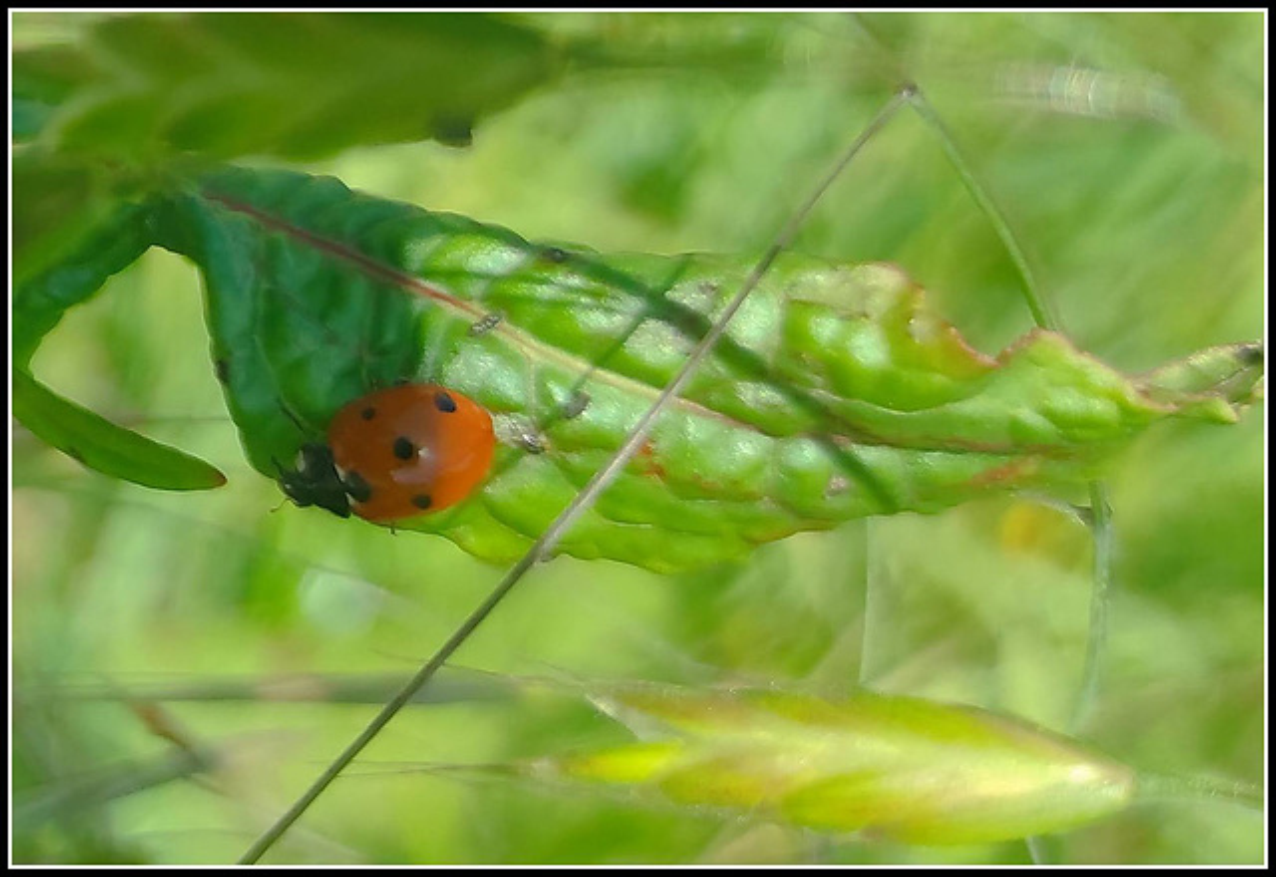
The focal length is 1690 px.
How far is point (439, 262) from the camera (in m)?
0.058
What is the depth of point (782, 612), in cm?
7.4
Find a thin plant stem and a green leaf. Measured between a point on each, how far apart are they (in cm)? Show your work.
Thin plant stem: pixel (581, 495), depth ≈ 5.8 cm
Green leaf: pixel (611, 345), depth ≈ 5.8 cm
Offset across the image ≈ 0.5 cm
Depth offset = 5.8 - 5.8 = 0.0 cm
Total distance = √(offset across the image² + depth offset²) = √(0.5² + 0.0²) = 0.5 cm
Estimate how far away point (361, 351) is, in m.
0.059
